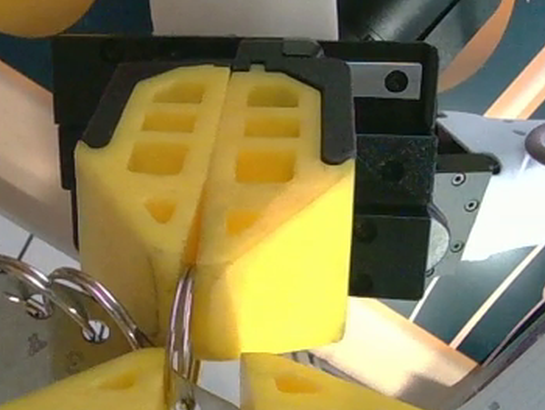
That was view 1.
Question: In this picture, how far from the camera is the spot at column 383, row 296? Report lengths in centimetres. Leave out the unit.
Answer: 17.4

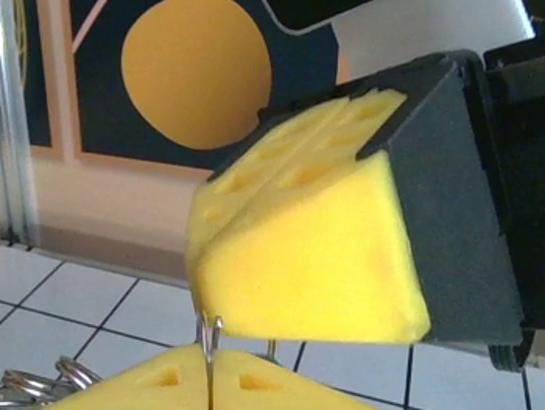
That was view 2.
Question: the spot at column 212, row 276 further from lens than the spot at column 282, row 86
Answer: no

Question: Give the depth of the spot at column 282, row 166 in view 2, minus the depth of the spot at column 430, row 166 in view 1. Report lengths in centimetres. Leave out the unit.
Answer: -3.9

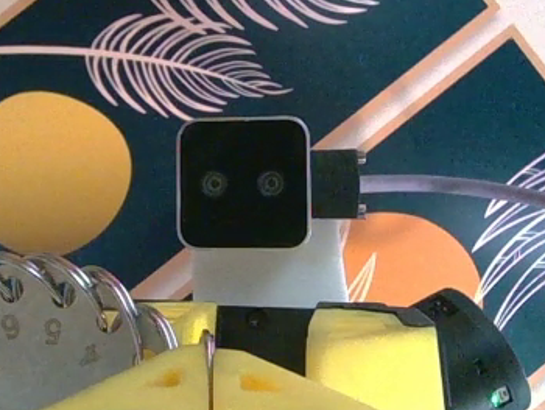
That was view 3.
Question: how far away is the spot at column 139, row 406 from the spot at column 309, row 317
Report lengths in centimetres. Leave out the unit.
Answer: 11.6

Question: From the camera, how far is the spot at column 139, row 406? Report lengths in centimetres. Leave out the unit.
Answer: 7.4

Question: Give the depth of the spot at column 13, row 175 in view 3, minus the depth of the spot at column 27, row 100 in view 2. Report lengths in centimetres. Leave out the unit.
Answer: -10.9

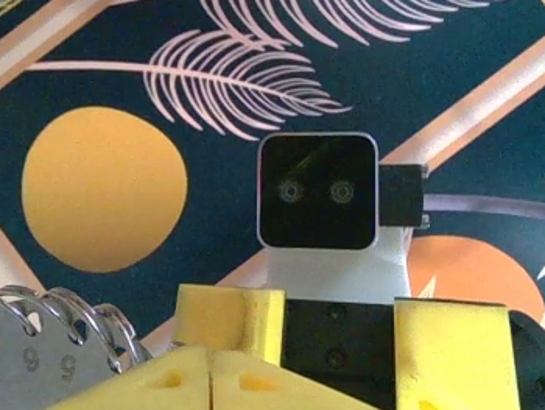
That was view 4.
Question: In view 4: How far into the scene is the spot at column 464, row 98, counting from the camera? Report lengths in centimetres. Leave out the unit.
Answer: 67.4

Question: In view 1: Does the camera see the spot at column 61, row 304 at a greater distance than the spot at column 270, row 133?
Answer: no

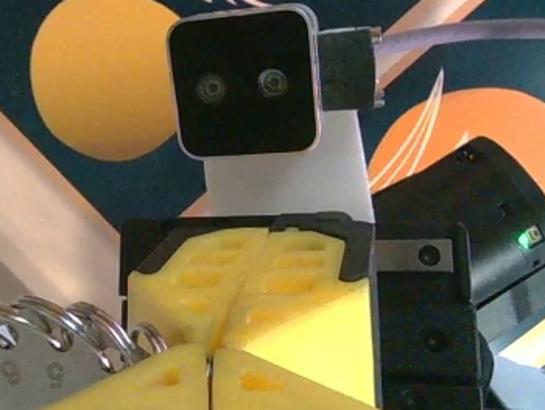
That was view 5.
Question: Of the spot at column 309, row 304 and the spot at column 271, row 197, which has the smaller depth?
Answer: spot at column 309, row 304

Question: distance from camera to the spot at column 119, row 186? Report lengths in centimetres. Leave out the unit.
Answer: 64.7

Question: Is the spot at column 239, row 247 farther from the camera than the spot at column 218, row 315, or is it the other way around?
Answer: spot at column 239, row 247

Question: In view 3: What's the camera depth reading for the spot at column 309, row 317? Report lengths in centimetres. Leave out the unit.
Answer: 18.7

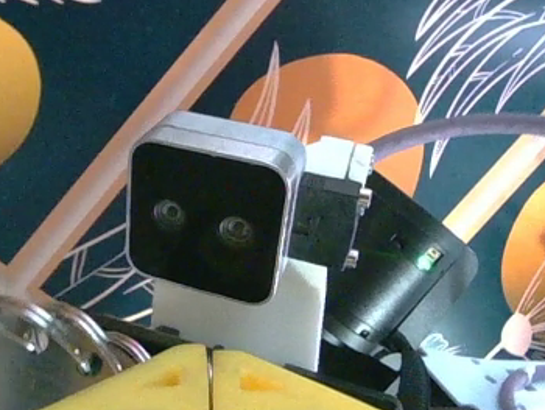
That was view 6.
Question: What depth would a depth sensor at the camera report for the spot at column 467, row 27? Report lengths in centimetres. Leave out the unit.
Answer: 66.7

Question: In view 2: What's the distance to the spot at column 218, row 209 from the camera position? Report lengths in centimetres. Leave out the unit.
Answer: 12.4

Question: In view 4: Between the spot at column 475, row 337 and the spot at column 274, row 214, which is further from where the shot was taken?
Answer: spot at column 274, row 214

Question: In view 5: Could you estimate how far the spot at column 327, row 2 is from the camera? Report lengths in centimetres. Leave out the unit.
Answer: 60.8

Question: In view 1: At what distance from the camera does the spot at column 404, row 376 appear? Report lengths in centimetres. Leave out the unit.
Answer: 85.7

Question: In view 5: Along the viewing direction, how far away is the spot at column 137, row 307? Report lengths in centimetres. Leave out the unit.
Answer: 12.5

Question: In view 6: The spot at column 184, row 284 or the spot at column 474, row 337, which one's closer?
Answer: spot at column 184, row 284

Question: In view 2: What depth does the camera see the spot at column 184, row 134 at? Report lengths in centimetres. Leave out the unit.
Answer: 70.9

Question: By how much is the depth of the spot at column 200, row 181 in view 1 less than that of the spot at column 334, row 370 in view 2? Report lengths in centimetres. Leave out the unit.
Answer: 49.7

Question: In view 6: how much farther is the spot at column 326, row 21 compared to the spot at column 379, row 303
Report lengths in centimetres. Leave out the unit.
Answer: 38.1

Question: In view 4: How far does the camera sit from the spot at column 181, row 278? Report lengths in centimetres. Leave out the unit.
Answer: 66.4

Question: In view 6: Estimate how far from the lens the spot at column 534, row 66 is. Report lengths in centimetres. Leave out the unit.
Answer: 69.7

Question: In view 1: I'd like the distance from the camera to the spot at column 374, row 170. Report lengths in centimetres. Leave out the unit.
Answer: 16.7

